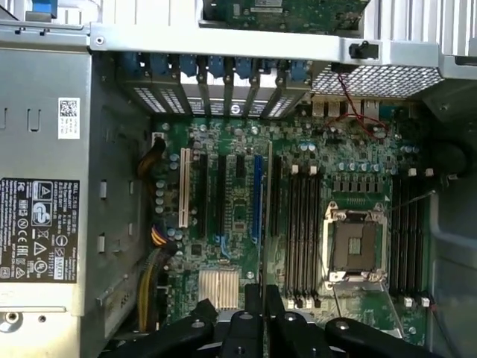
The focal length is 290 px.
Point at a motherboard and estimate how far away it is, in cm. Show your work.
Position in the image: (295, 204)
Edge pixels: (154, 217), (424, 224)
Span in the image = √((424 - 154)² + (224 - 217)²) = 270 px
Physical span ≈ 31.4 cm
Depth = focal length × physical span / span in the image = 290 × 31.4 / 270 = 33.7 cm
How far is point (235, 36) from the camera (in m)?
0.18
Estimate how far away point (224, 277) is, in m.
0.33
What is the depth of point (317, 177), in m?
0.33
